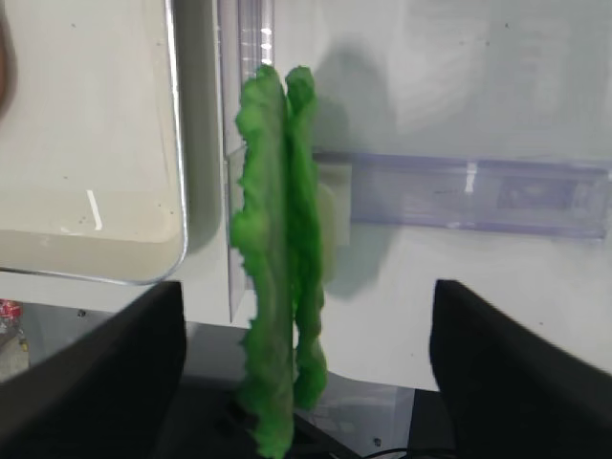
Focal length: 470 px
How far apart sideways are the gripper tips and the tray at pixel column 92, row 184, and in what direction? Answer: 0.108 m to the left
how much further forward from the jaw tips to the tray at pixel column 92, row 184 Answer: 0.122 m
